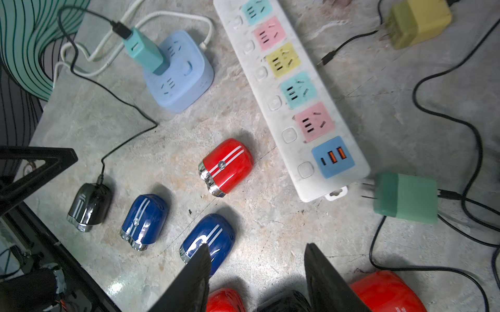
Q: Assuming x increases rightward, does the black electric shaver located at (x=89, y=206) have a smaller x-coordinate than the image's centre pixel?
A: Yes.
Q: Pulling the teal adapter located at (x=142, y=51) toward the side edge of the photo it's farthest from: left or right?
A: Right.
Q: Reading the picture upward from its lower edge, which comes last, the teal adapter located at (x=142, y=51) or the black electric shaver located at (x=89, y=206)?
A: The teal adapter.
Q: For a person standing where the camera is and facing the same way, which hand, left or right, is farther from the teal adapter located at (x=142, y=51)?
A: Right.
